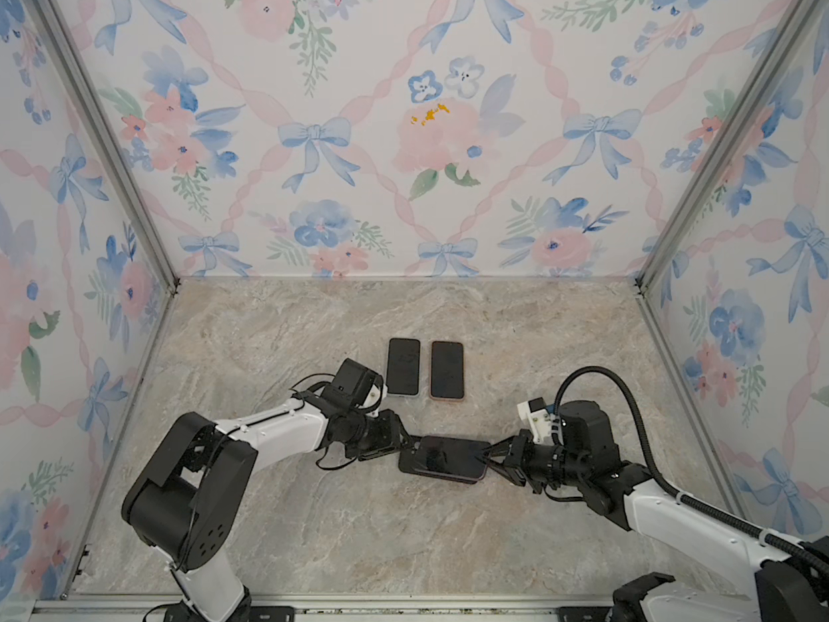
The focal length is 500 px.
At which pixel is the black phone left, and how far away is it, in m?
(403, 364), 1.071 m
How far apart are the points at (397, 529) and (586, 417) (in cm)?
38.2
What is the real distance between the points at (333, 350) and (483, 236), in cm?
44.2
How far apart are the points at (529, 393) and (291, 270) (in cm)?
63.9
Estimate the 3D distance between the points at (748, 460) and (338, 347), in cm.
82.5
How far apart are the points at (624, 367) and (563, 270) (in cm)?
30.4
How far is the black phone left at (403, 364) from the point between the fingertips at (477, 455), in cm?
28.9
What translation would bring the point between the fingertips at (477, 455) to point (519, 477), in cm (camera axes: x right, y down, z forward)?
4.9, 1.4, -7.9
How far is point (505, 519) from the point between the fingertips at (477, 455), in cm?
13.3
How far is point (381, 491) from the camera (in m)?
0.905
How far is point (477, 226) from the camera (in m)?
1.151
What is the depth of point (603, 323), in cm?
115.2
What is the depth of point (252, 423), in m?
0.555
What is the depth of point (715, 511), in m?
0.528
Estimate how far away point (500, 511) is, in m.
0.883
